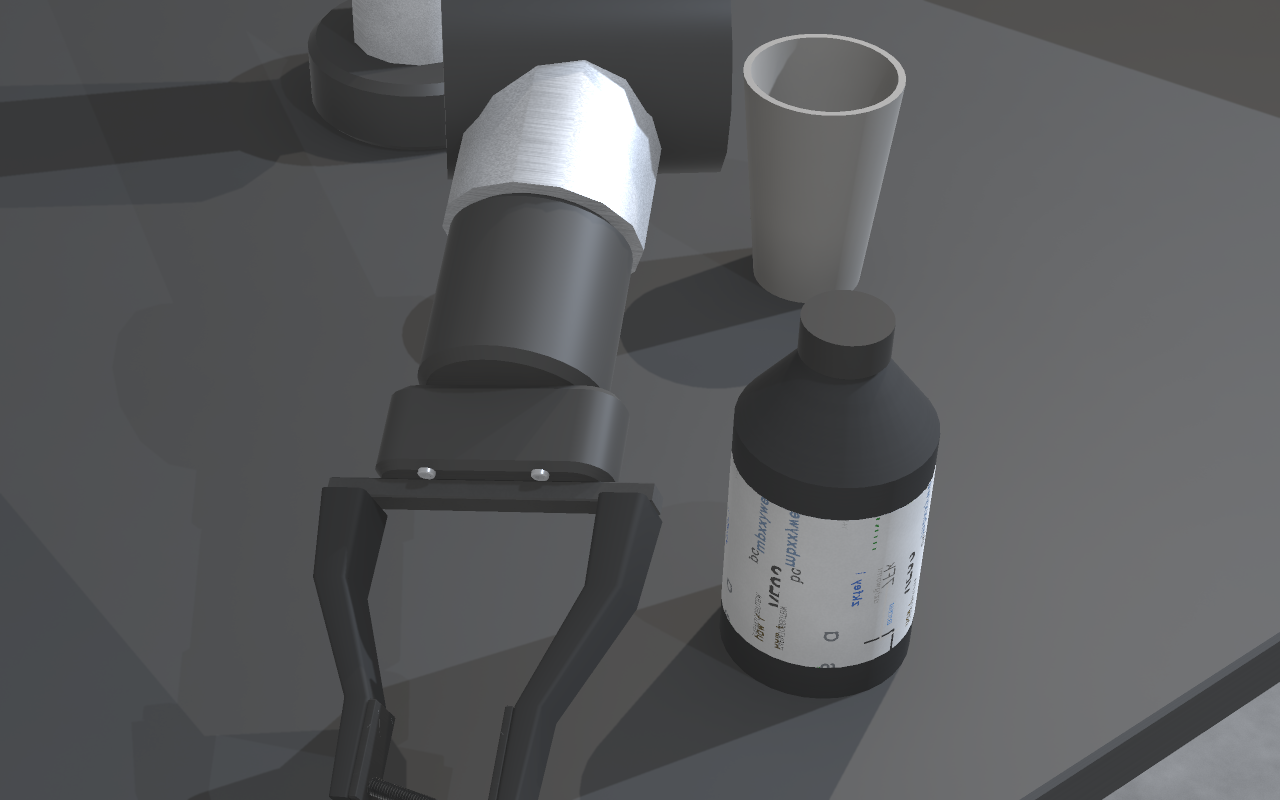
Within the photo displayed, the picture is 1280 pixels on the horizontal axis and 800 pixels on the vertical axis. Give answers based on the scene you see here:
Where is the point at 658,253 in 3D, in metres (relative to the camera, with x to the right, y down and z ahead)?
(0.008, -0.064, 0.940)

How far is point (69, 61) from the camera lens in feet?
3.467

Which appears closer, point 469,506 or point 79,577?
point 469,506

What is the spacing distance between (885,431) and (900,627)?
0.086 meters

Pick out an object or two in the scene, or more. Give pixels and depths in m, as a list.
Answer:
- bottle (828, 506): 0.679 m

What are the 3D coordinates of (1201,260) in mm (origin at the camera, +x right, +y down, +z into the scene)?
(248, -62, 947)

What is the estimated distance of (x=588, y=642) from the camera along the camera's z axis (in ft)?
1.863

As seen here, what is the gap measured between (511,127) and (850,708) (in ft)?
0.782

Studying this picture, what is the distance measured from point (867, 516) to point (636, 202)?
5.16 inches

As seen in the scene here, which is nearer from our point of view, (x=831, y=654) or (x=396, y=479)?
(x=396, y=479)

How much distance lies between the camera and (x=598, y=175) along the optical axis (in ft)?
2.040

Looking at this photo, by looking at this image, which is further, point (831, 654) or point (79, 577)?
point (79, 577)

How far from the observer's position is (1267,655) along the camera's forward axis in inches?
30.06

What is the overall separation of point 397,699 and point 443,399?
0.159m

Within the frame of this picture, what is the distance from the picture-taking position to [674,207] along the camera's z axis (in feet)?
3.179

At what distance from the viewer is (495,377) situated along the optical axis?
1.985 ft

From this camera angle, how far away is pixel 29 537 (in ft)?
2.579

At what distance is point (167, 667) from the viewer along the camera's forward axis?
2.417ft
